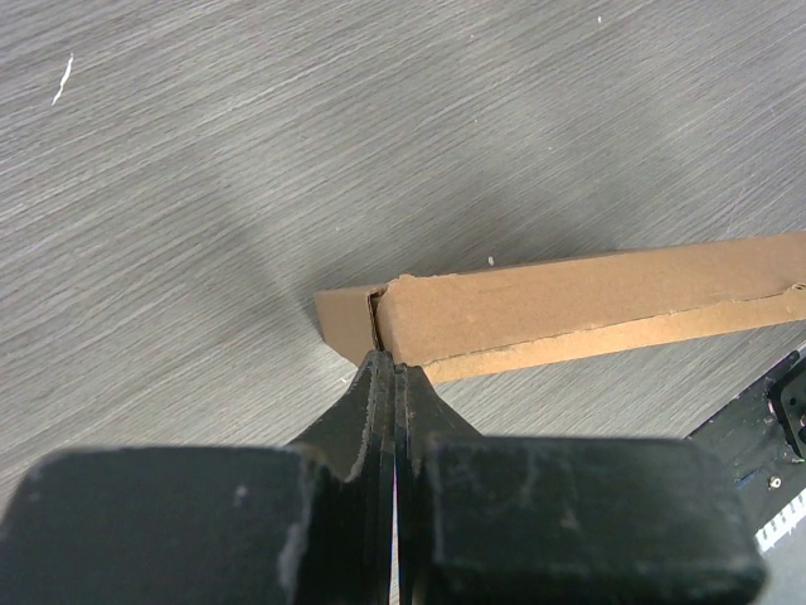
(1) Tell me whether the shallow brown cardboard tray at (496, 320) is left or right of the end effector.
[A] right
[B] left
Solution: [A] right
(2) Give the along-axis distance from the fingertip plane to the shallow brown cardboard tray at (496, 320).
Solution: 1.0 centimeters
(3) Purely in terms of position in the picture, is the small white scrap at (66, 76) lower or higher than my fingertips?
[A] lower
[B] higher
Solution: [B] higher
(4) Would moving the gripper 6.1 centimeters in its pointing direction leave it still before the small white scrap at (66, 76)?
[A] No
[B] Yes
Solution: [B] Yes
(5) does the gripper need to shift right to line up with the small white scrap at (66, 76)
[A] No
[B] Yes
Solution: [A] No
